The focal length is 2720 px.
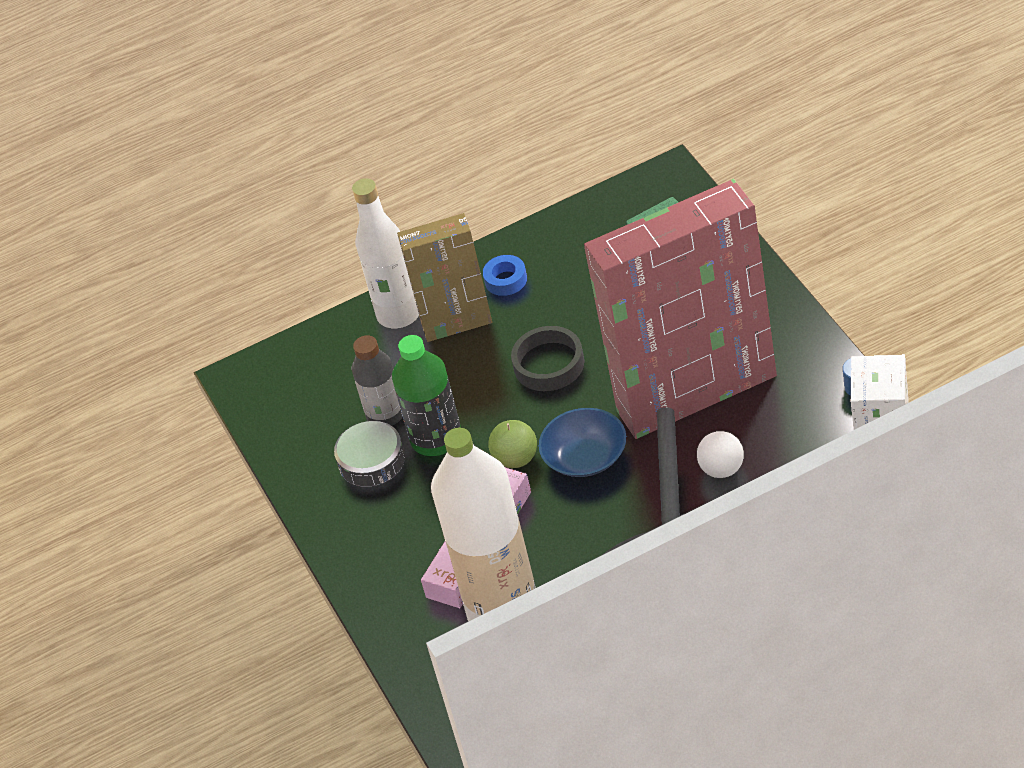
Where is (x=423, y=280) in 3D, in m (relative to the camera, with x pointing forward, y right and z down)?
(3.470, -0.113, -0.132)

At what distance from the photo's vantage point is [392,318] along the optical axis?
11.688 ft

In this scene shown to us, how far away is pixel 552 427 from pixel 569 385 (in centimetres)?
9.5

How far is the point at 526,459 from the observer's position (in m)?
3.35

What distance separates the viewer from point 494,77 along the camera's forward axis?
4.82 metres

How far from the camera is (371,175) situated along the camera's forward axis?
185.04 inches

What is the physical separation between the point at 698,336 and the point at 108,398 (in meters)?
1.44

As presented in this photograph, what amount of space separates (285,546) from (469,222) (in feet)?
2.36

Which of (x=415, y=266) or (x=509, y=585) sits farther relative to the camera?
(x=415, y=266)

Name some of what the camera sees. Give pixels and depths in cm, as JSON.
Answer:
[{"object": "bowl", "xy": [582, 442], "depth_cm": 338.7}, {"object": "bottle", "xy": [424, 397], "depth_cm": 333.6}]

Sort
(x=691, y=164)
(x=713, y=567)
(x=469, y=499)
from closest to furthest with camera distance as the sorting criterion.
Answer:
(x=713, y=567)
(x=469, y=499)
(x=691, y=164)

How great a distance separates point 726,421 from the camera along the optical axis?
11.081 ft

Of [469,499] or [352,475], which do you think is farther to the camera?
[352,475]

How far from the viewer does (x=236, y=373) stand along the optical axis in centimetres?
356.8

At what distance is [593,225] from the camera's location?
3646 mm

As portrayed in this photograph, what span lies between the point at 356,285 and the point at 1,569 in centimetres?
76.0

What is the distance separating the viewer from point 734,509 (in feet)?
8.52

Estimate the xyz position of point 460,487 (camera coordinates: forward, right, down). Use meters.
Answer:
(3.030, -0.057, 0.115)
